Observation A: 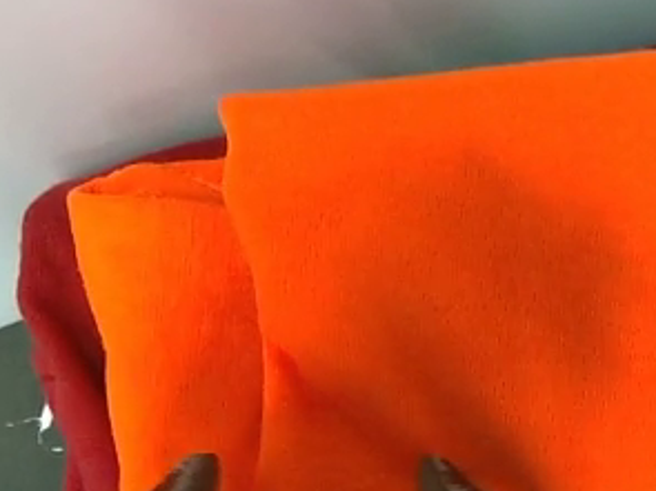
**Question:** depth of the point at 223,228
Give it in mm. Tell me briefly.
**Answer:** Depth: 155 mm.

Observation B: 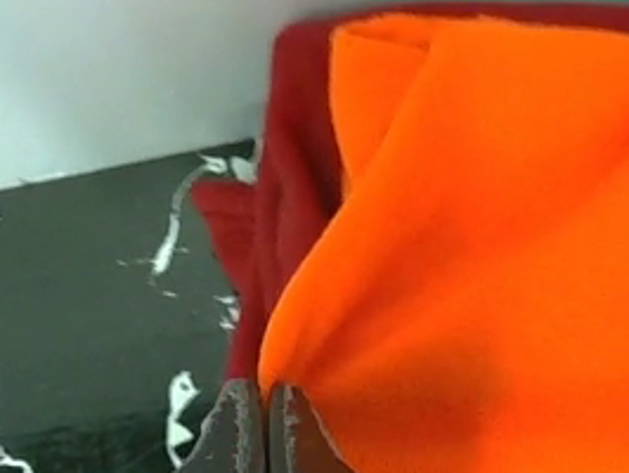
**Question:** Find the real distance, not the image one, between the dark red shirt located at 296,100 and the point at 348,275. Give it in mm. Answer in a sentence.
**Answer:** My estimate is 60 mm.

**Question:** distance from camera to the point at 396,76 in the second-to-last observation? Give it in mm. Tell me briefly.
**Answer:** Maybe 212 mm.

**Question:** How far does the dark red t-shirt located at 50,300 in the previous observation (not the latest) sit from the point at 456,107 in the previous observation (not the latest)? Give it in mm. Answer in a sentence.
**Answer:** It comes to 95 mm.

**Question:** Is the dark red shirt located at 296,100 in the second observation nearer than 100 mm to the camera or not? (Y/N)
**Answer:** N

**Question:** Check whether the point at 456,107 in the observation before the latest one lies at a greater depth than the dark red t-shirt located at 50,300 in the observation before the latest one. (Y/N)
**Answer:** N

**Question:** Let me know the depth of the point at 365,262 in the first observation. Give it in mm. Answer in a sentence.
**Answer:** It's roughly 137 mm from the lens.

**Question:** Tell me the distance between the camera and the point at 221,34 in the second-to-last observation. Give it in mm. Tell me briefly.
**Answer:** Close to 178 mm.

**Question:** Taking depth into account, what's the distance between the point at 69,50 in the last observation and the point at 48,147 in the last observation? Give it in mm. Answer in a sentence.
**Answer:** That's roughly 57 mm.

